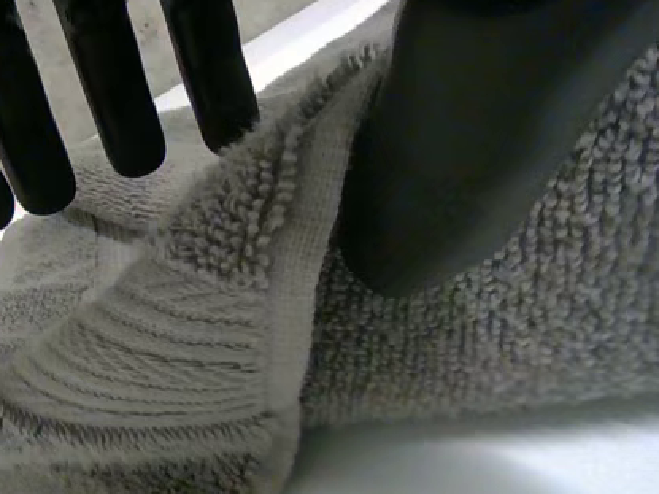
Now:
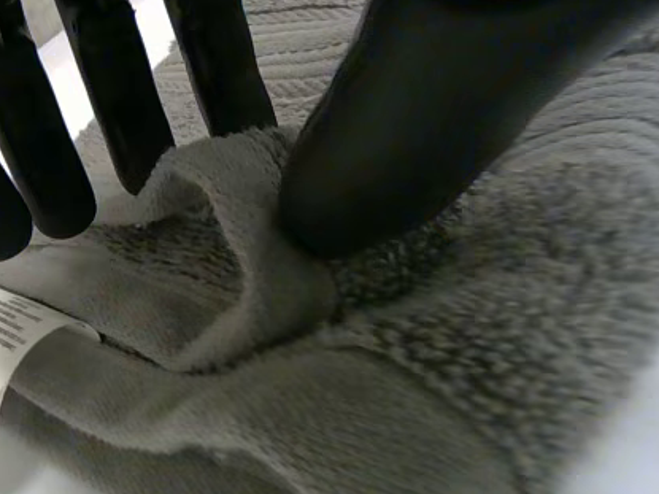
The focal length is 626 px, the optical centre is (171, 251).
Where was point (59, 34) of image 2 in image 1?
hidden
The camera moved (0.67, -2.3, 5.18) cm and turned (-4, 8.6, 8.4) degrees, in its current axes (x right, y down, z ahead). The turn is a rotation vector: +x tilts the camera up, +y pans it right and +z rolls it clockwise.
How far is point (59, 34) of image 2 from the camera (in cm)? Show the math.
Same point in image 1: hidden, so can't triangulate
Depth ≈ 67.3 cm
